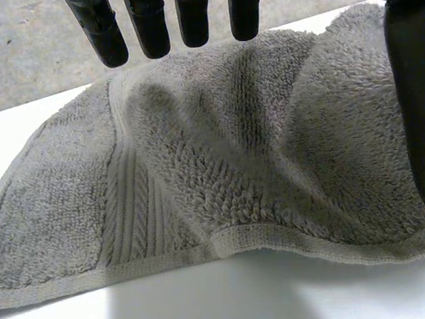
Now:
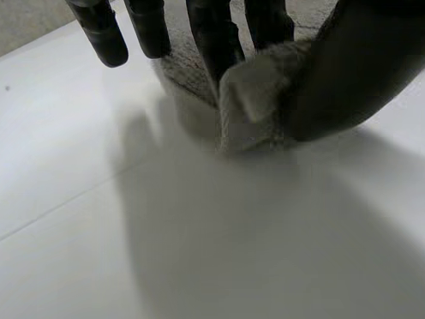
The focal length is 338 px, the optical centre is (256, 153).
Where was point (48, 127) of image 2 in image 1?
out of view
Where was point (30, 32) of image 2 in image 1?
out of view
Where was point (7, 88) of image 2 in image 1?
out of view
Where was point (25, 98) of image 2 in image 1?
out of view
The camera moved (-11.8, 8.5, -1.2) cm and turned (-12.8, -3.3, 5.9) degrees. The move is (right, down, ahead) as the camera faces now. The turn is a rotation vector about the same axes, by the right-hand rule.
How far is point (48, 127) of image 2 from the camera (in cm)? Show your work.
Same point in image 1: out of view, so can't triangulate
Estimated depth ≈ 20.7 cm
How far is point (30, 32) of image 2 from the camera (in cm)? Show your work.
Same point in image 1: out of view, so can't triangulate
Estimated depth ≈ 55.2 cm
